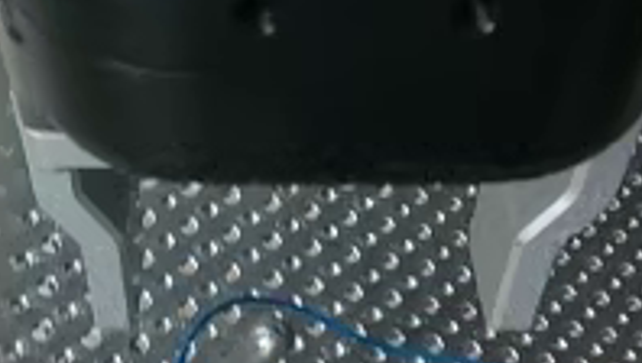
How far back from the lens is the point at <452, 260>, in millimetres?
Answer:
Somewhere near 487 mm.
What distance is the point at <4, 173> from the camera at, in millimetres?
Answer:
I'd estimate 410 mm.
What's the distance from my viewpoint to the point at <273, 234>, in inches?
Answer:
Its depth is about 17.8 in.
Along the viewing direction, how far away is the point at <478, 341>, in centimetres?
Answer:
The depth is 46.8 cm.
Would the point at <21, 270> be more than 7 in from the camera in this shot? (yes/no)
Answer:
yes
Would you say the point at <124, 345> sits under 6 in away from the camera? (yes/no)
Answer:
no
